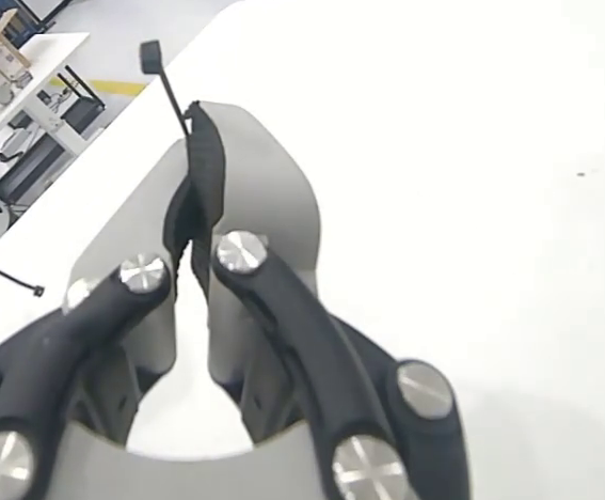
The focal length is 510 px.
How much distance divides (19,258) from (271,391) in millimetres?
543

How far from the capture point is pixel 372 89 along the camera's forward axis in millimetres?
395

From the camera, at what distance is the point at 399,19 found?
1.419 feet

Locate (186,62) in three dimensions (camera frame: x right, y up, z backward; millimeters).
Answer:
(-154, 257, -611)

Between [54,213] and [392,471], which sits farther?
[54,213]

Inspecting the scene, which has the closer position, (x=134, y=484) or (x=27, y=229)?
(x=134, y=484)

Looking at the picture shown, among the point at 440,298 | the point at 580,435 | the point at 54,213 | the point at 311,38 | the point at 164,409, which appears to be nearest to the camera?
the point at 580,435

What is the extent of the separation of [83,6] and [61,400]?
468.3 cm

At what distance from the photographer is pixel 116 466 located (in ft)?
0.211

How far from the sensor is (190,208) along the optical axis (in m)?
0.108

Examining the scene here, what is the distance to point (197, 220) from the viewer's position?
11.1 centimetres

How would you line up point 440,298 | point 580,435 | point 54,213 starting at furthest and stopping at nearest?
point 54,213
point 440,298
point 580,435

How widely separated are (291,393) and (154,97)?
58.8cm

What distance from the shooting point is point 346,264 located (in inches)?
12.55

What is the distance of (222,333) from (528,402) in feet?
0.607

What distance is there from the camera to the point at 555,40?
13.17 inches

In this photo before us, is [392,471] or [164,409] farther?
[164,409]

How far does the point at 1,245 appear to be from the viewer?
566mm

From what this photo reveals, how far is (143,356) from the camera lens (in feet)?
0.285

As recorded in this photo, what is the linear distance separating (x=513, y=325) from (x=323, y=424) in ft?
0.689

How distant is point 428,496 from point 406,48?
1.294ft

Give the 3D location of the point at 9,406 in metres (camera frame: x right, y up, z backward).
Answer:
(-0.039, -0.021, -0.063)

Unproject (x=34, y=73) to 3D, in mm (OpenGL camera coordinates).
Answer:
(-846, 558, -1333)
